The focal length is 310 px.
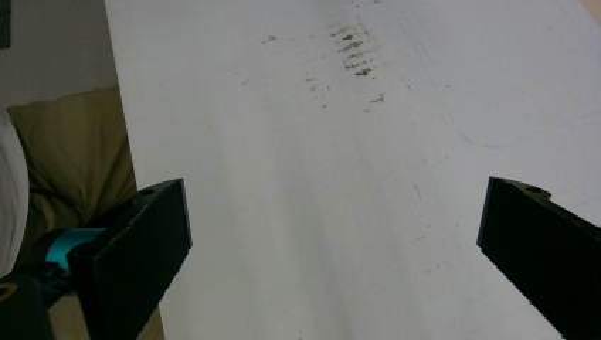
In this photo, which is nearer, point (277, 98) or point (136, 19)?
point (277, 98)

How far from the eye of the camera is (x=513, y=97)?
0.295m

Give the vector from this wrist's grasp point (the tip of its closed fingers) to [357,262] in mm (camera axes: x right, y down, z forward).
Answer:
(38, 66, 136)

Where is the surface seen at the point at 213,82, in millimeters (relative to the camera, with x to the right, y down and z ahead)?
(-85, -87, 304)

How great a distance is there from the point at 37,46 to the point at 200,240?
4.015 feet

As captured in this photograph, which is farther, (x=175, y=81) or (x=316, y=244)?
(x=175, y=81)

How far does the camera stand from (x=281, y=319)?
0.235m

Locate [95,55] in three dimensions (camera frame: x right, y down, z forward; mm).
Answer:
(-687, -388, 1031)

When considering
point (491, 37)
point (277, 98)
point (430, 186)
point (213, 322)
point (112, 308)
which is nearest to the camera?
point (112, 308)

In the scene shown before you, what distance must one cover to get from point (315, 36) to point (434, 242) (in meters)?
0.231

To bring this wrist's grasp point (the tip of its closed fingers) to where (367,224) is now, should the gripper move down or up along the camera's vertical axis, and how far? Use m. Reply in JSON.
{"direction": "down", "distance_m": 0.037}

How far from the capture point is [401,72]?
30.5 cm

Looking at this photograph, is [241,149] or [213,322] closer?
[213,322]

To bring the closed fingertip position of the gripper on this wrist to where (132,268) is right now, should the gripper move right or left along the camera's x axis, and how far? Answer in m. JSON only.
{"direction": "left", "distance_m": 0.046}

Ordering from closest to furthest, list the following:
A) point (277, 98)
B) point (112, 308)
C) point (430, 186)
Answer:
point (112, 308)
point (430, 186)
point (277, 98)

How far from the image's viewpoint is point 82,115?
0.417 meters

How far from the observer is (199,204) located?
0.265m

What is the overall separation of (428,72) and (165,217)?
0.977ft

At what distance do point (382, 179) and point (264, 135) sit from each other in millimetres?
113

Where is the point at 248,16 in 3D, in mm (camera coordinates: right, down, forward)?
(-54, -166, 330)

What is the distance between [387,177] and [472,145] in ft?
0.284

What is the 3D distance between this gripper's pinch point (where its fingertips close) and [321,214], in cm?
15.2

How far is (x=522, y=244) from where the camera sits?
8.0 cm

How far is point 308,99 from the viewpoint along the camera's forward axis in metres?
0.297

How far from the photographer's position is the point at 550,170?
0.271 m

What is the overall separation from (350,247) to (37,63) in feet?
4.154

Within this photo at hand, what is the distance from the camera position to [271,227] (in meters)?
0.258
